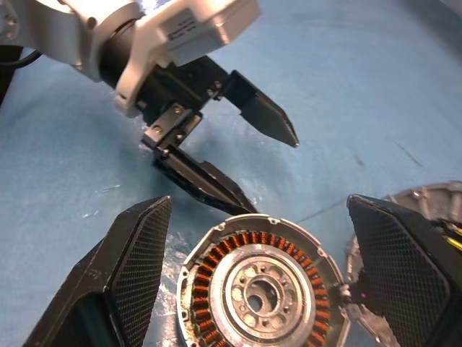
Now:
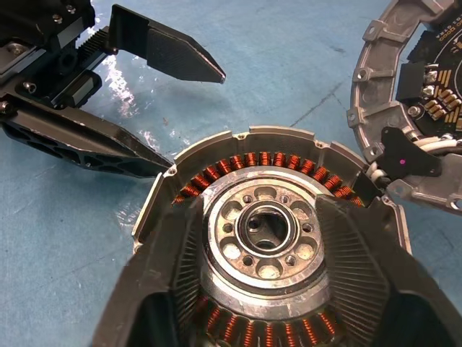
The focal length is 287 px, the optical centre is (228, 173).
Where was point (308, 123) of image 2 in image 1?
[315, 222]
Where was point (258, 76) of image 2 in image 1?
[292, 163]
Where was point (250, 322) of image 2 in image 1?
out of view
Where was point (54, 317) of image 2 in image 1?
hidden
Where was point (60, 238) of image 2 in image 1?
hidden
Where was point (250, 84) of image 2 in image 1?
[284, 168]
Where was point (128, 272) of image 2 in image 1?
on the gripper
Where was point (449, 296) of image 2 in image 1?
out of view
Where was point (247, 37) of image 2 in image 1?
[295, 121]
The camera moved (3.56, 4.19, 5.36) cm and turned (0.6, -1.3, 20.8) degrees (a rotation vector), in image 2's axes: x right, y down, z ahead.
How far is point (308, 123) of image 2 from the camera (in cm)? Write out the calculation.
Match in image 1: (315, 222)
Lens distortion: small
Without the rotation = (315, 222) rotated by (-0.6, 1.3, -20.8) degrees = (335, 190)
Disparity in y = 190 - 123 = 67 px
Pixels from centre = 190 - 173 = 17 px
Depth = (focal length * move down - pixels from centre * move ahead) / disparity = (287 * 4.19 - 17 * 5.36) / 67 = (1202.53 - 91.12) / 67 = 1111.41 / 67 = 16.6 cm
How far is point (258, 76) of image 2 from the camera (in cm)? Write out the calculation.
Match in image 1: (292, 163)
Lens distortion: small
Without the rotation = (292, 163) rotated by (-0.6, 1.3, -20.8) degrees = (291, 143)
Disparity in y = 143 - 76 = 67 px
Pixels from centre = 143 - 173 = -30 px
Depth = (focal length * move down - pixels from centre * move ahead) / disparity = (287 * 4.19 - (-30) * 5.36) / 67 = (1202.53 - (-160.8)) / 67 = 1363.33 / 67 = 20.3 cm
